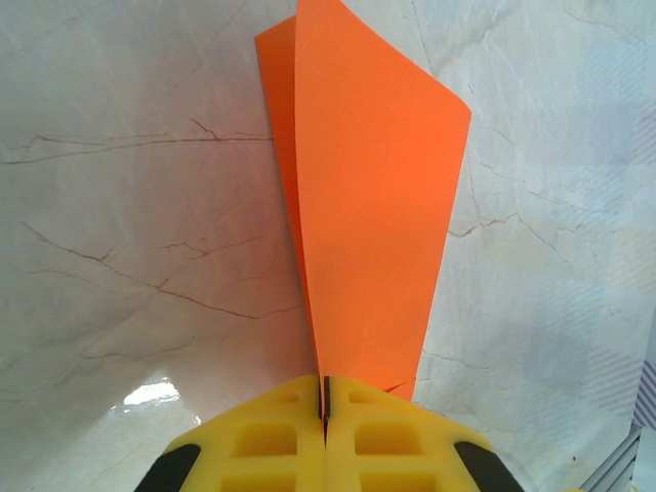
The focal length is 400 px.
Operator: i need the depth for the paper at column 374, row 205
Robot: It's about 13.8 cm away.
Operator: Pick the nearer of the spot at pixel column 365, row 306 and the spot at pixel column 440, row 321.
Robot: The spot at pixel column 365, row 306 is the nearer one.
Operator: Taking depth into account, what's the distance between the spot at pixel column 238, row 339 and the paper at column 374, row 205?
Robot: About 6.3 cm.
